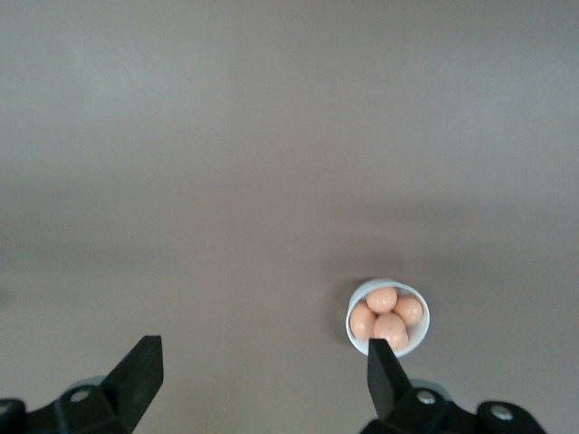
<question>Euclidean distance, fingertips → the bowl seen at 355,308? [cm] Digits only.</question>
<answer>35.8</answer>
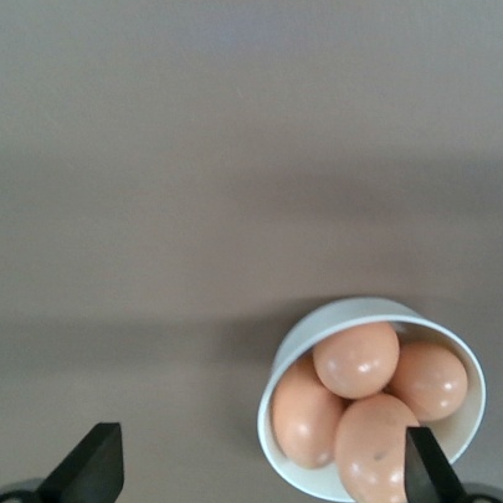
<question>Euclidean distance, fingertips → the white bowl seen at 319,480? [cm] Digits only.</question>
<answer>10.9</answer>
